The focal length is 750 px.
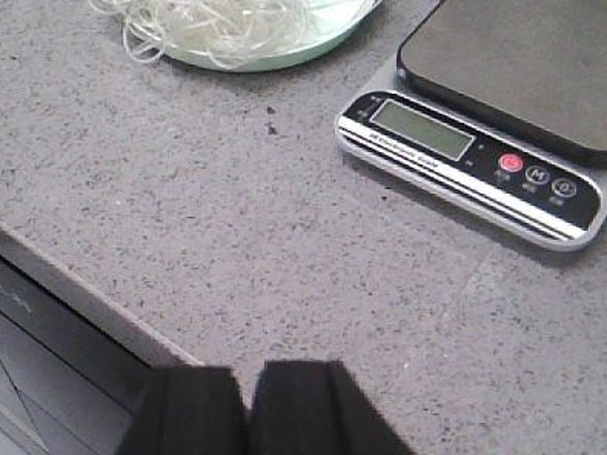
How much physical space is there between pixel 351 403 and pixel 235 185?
0.329 m

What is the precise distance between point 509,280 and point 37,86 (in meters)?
0.303

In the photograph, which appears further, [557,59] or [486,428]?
[557,59]

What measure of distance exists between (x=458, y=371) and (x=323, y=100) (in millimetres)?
190

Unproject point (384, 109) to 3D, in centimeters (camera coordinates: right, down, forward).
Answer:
(4.6, -6.7, 43.5)

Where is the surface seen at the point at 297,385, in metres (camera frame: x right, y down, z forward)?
(-0.001, 0.022, 0.106)

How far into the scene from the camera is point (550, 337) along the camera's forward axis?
37.6 centimetres

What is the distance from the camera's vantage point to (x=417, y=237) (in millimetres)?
408

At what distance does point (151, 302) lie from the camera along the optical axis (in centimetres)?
37.3

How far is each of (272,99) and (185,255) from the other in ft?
0.424

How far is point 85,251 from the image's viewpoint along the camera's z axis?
39.0cm

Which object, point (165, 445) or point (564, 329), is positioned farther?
point (564, 329)

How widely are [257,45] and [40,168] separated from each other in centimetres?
14.7

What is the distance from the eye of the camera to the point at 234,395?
10.2 cm

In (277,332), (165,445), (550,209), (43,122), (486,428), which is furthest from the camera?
(43,122)

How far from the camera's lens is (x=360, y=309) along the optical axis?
378 mm

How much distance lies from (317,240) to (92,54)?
0.679 ft

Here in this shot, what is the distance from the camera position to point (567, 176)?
1.347 ft

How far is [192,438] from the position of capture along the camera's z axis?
0.298 ft

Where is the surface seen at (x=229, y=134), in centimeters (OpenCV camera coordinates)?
(-4.4, -5.6, 44.8)

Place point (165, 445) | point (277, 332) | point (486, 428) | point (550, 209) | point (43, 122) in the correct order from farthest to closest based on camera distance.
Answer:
point (43, 122)
point (550, 209)
point (277, 332)
point (486, 428)
point (165, 445)

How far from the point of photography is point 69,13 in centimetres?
51.3
